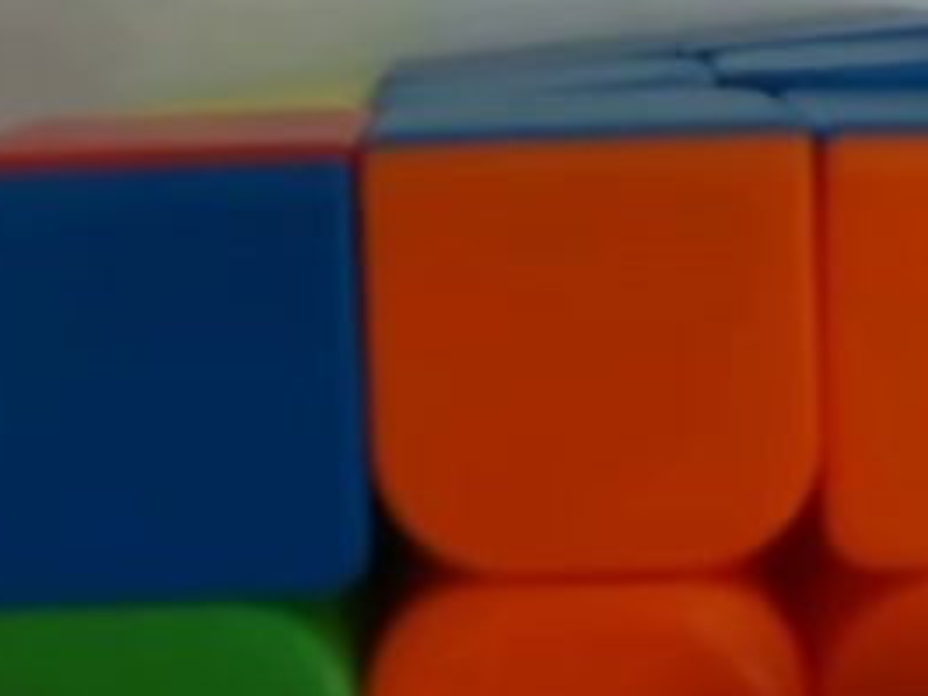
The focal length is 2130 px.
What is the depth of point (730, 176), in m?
0.084
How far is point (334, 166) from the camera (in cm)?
8.4
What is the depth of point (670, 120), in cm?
8.5
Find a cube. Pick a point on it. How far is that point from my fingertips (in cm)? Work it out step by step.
Where the fingertips would meet: pixel (583, 542), depth ≈ 12.0 cm
Cube: pixel (600, 463), depth ≈ 8.5 cm
Ahead = object depth - fingertip depth = 8.5 - 12.0 = -3.5 cm
Right of the fingertips ≈ 0.0 cm
Down from the fingertips ≈ -1.1 cm
Straight-line distance = √(ahead² + right² + down²) = √((-3.5)² + 0.0² + (-1.1)²) = 3.7 cm
